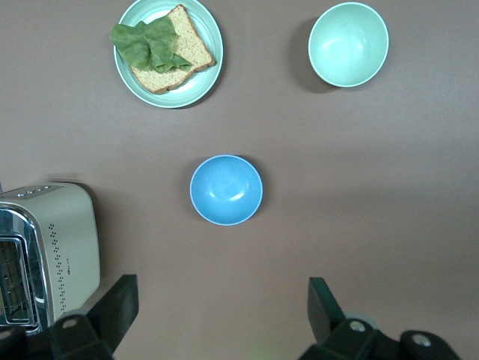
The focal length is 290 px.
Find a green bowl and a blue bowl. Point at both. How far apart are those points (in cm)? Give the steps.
Green bowl: pixel (348, 45), depth ~ 53.3 cm
Blue bowl: pixel (225, 185), depth ~ 58.0 cm
Offset in the image plane ~ 34.6 cm
Depth offset = 58.0 - 53.3 = 4.7 cm
Distance = sqrt(offset in the image plane**2 + depth offset**2) = sqrt(34.6**2 + 4.7**2) = 34.9 cm
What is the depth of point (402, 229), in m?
0.599
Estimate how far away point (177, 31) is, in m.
0.520
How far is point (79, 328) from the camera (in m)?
0.103
